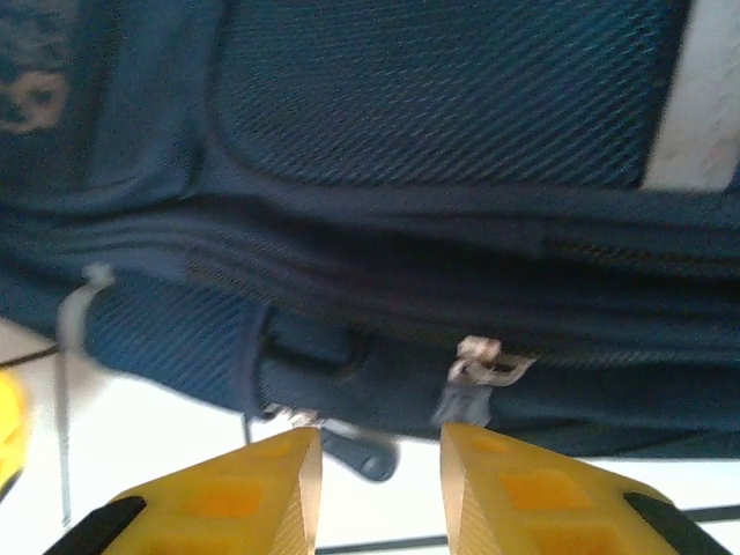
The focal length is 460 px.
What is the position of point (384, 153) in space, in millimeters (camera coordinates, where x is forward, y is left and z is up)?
(99, -3, 28)

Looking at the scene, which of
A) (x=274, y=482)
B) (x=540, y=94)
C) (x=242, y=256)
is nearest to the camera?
(x=274, y=482)

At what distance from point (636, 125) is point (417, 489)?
12.5 centimetres

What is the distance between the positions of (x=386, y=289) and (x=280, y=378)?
5.0 cm

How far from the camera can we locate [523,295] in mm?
89

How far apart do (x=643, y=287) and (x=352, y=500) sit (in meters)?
0.122

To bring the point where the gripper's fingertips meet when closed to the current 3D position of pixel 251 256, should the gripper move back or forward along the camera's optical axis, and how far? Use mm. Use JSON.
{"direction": "forward", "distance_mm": 19}

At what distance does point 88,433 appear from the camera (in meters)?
0.206

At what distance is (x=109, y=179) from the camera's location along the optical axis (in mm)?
140

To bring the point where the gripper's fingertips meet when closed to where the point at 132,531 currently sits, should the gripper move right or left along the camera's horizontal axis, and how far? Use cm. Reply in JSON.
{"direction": "left", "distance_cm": 3.2}

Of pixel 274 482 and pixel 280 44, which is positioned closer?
pixel 274 482

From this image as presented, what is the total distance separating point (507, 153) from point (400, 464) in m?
0.111

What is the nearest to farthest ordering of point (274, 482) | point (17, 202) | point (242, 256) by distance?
1. point (274, 482)
2. point (242, 256)
3. point (17, 202)

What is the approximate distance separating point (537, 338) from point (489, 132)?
0.137ft

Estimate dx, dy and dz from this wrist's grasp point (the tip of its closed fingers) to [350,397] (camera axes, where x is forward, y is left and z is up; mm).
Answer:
(29, 7, 4)

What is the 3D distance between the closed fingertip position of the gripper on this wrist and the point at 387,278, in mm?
36

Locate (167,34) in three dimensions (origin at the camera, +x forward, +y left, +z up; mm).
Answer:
(143, 64, 78)

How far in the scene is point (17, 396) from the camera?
0.485 feet

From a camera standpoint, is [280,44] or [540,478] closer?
[540,478]

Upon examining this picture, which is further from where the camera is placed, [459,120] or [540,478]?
[459,120]

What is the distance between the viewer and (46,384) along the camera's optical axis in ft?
0.719

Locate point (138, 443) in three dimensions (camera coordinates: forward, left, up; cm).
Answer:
(19.6, 10.0, -7.0)

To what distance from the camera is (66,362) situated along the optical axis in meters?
0.217

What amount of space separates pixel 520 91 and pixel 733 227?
4.5 cm

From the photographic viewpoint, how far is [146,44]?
0.147 m

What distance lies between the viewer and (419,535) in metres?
0.151

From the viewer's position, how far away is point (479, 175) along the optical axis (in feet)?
0.294
